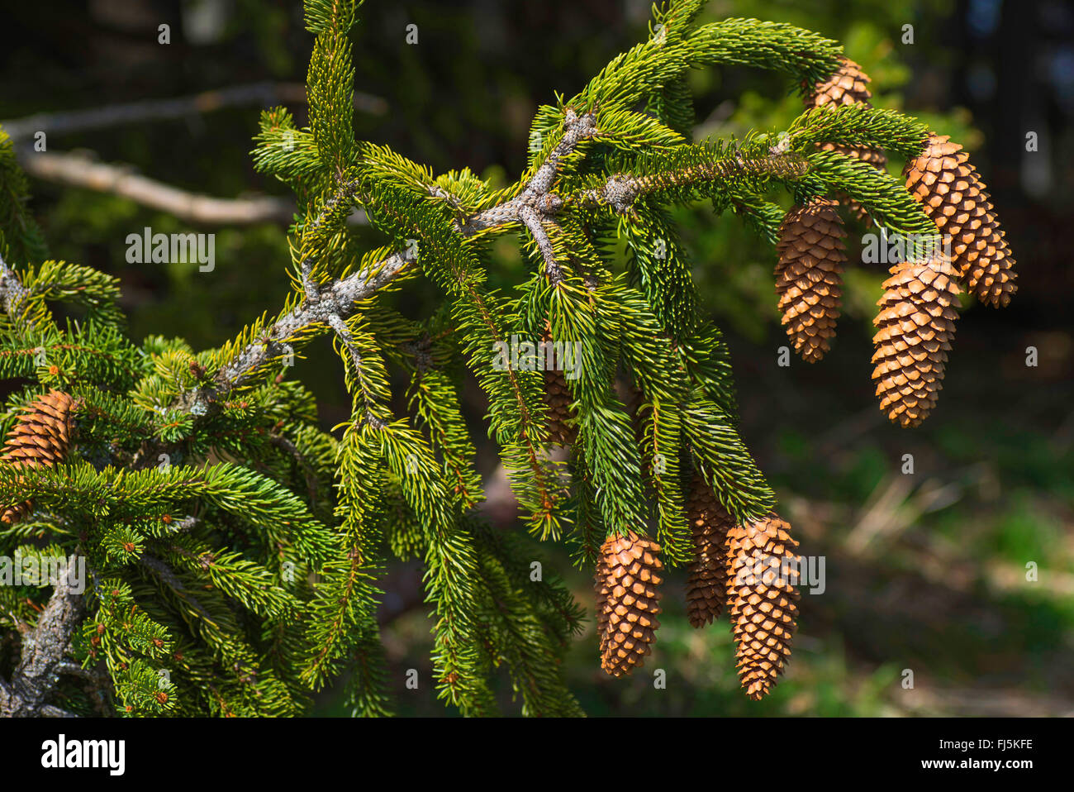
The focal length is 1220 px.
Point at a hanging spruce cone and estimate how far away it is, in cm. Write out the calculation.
Location: (761, 599)
Edge pixels: (761, 520), (762, 696)
Span in the image = √((762 − 761)² + (696 − 520)²) = 176 px
Real span ≈ 10.8 cm
Distance = focal length × real span / span in the image = 1220 × 10.8 / 176 = 74.9 cm
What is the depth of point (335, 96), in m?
0.751
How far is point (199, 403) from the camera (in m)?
0.808
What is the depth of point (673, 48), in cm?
78.7
